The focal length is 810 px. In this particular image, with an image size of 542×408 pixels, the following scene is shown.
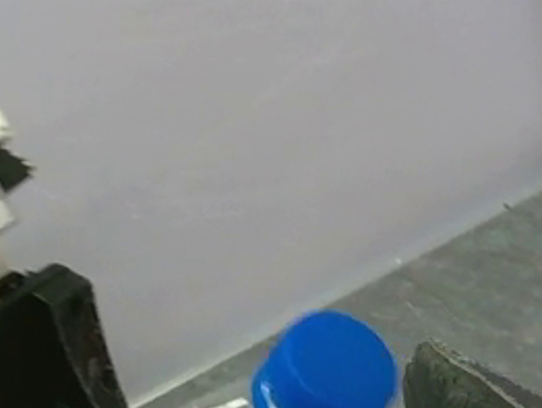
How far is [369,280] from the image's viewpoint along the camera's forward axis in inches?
34.62

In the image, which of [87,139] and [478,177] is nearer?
[87,139]

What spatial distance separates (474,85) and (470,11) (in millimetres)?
81

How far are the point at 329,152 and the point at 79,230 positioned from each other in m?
0.275

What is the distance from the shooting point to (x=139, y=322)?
85.4cm

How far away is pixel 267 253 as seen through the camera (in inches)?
34.87

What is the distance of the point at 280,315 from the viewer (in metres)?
0.889

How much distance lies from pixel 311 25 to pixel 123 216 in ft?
0.865

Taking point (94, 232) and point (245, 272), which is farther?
point (245, 272)

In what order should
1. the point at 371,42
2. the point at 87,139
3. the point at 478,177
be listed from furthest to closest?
1. the point at 478,177
2. the point at 371,42
3. the point at 87,139

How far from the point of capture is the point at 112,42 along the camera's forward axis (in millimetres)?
744

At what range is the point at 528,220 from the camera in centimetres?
86.8

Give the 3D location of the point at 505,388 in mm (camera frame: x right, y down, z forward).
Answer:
(34, 27, 119)

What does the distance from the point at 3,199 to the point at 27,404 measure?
0.094 m

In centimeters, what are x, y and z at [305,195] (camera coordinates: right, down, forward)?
(3.5, -0.8, 87.9)

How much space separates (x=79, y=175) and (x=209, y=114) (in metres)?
0.141

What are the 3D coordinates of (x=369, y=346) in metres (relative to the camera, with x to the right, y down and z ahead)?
(0.023, 0.035, 0.198)

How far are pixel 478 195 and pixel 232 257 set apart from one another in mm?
304

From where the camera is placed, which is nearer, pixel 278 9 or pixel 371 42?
pixel 278 9

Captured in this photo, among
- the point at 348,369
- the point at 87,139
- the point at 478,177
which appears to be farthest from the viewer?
the point at 478,177

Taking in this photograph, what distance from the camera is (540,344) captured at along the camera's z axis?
2.317 feet

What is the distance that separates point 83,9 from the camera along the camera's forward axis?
72.4 centimetres

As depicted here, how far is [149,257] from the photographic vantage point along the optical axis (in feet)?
2.731
